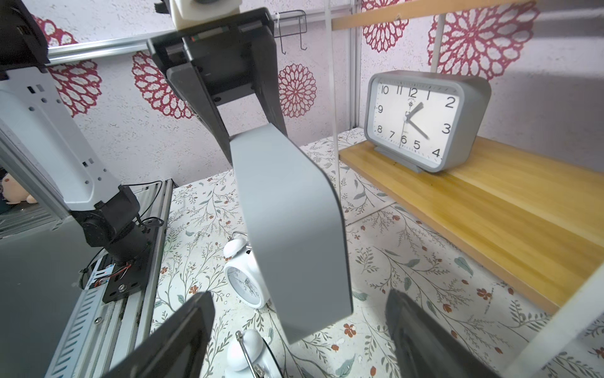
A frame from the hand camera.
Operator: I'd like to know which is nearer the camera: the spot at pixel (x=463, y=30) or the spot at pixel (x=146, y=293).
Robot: The spot at pixel (x=146, y=293)
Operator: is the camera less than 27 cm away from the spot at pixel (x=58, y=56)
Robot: No
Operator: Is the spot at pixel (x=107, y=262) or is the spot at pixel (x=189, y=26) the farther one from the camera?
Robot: The spot at pixel (x=107, y=262)
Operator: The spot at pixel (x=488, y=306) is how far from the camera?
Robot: About 29.5 cm
